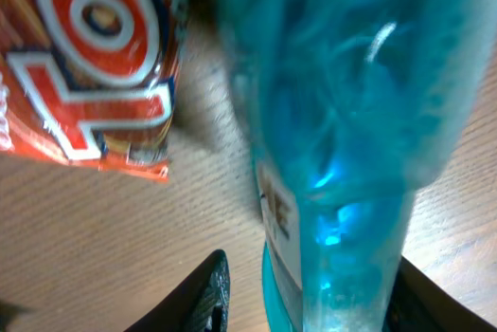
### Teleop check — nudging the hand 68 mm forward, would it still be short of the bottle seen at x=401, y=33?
no

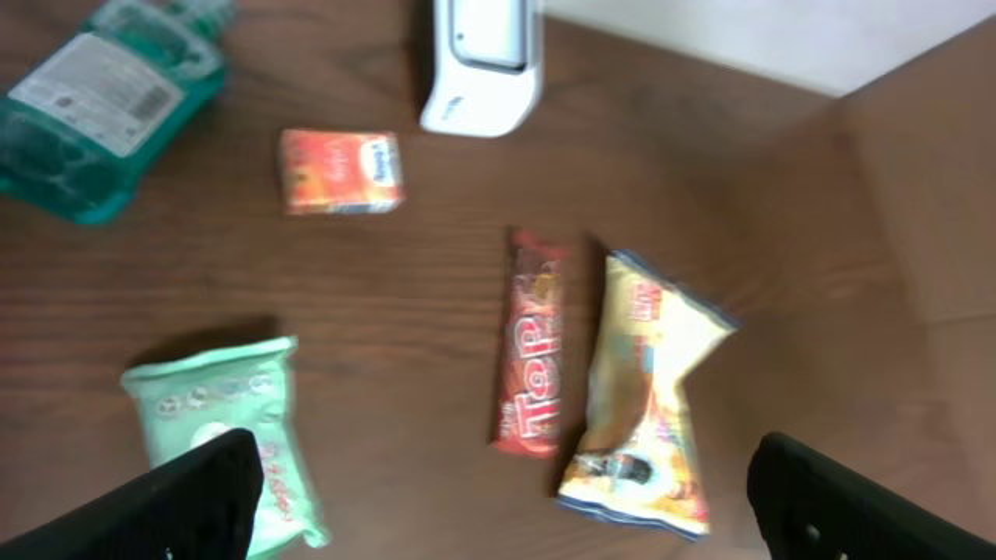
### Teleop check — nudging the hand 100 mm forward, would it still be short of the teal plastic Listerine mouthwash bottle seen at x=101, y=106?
yes

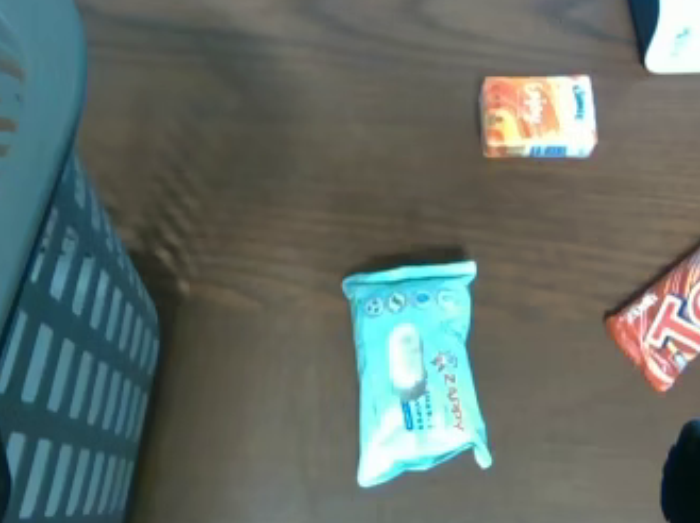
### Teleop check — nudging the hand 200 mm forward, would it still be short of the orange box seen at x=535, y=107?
yes

